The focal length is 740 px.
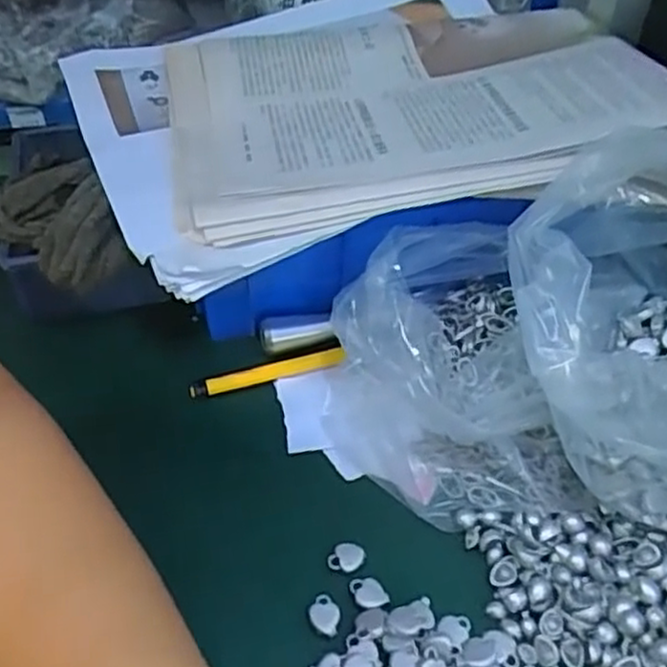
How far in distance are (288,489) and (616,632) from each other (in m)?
0.158

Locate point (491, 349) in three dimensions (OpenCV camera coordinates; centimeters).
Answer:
(8.0, 0.8, 38.0)

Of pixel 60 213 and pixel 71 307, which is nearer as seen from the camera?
pixel 60 213

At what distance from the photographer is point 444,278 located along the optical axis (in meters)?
0.409

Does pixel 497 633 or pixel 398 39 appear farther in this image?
pixel 398 39

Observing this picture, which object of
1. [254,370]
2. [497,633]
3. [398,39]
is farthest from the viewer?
[398,39]

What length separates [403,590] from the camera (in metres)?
0.333

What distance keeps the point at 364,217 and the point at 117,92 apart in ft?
0.738

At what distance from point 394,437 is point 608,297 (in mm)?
132

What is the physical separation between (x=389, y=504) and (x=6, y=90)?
205.5cm

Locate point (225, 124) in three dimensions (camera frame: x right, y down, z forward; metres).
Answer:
(-0.060, -0.117, 0.405)

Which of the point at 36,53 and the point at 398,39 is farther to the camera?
the point at 36,53

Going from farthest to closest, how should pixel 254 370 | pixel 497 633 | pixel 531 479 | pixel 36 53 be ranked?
pixel 36 53 > pixel 254 370 > pixel 531 479 > pixel 497 633

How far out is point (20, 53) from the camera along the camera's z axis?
200.3cm

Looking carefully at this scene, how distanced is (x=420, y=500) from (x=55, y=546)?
0.183m

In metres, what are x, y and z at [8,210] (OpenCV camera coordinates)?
(-0.184, -0.069, 0.406)

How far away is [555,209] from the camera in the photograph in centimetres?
35.3

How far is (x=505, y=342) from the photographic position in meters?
0.382

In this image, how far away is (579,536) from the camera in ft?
1.121

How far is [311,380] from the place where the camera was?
1.366 feet

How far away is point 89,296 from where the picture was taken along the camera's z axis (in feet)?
1.460

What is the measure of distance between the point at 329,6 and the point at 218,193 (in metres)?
0.222

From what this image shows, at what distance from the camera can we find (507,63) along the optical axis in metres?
0.441
